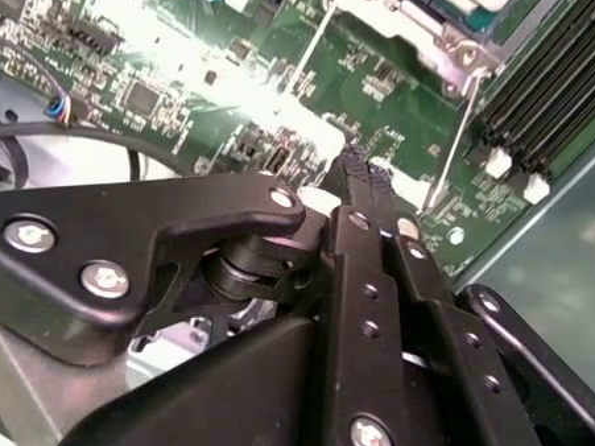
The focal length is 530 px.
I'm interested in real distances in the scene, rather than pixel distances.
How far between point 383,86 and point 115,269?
155 mm

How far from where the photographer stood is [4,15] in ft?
0.659

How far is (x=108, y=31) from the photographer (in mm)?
201

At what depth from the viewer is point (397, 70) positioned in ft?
0.661

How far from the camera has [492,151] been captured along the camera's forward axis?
0.657ft

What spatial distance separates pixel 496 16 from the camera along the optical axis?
0.184m

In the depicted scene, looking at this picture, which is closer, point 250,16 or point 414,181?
point 250,16

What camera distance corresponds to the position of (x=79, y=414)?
6.7 centimetres

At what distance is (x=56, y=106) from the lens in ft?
0.662

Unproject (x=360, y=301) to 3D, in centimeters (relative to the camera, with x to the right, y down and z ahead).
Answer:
(1.1, 1.3, 9.0)

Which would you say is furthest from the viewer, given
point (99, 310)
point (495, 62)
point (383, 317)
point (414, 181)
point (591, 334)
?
point (414, 181)

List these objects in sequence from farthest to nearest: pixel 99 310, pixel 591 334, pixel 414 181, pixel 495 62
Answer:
pixel 414 181
pixel 495 62
pixel 591 334
pixel 99 310

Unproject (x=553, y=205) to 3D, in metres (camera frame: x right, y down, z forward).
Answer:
(0.108, -0.007, 0.217)

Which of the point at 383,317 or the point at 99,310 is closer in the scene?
the point at 99,310

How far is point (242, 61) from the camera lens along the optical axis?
0.668ft

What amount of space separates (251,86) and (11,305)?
0.155 meters

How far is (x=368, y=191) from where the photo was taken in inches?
5.70

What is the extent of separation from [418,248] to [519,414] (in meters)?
0.055

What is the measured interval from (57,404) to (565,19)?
0.200m

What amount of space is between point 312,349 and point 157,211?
0.116ft

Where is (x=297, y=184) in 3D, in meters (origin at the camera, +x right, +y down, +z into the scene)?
(0.000, -0.017, 0.229)

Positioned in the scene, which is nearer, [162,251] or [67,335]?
[67,335]

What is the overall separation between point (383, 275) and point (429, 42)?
11.8cm
